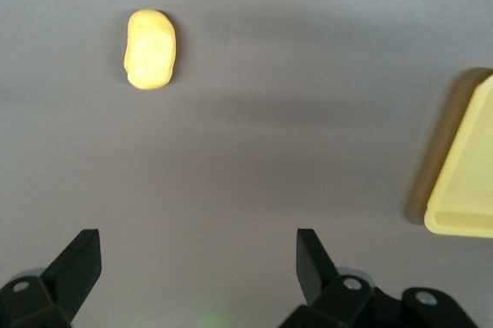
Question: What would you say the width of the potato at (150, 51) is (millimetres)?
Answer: I'd say 55 mm.

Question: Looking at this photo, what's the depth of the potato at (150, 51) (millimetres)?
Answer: Its depth is about 363 mm.

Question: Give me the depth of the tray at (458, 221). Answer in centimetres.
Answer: Close to 52.2 cm.

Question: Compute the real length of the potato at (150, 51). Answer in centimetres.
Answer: I'd put the potato at (150, 51) at 8.9 cm.

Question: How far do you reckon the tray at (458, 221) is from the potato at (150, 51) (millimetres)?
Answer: Approximately 533 mm.

